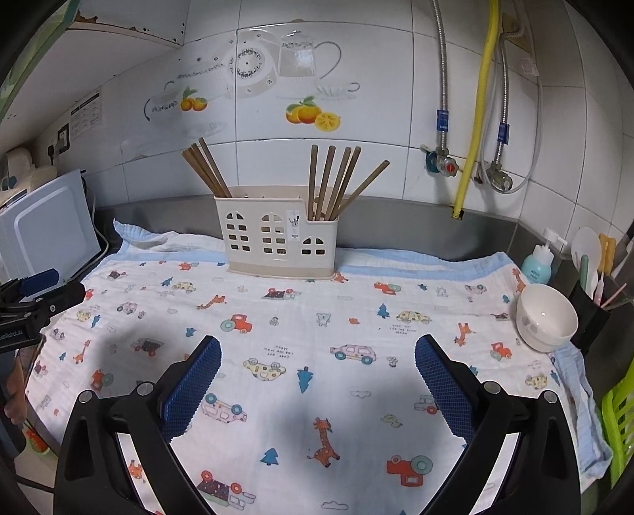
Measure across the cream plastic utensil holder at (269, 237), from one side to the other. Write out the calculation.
True size: about 15.3 cm
Opposite edges: (274, 276), (277, 186)
Size in the image = sqrt((277 - 274)^2 + (276 - 186)^2) = 90 px
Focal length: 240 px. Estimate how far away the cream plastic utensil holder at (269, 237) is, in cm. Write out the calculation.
Distance from the camera = focal length * true size / size in the image = 240 * 15.3 / 90 = 40.8 cm
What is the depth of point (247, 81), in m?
0.340
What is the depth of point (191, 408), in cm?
7.2
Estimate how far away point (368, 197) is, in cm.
45.0
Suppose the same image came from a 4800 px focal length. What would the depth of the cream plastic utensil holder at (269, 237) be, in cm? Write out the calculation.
Distance from the camera = focal length * true size / size in the image = 4800 * 15.3 / 90 = 816.0 cm
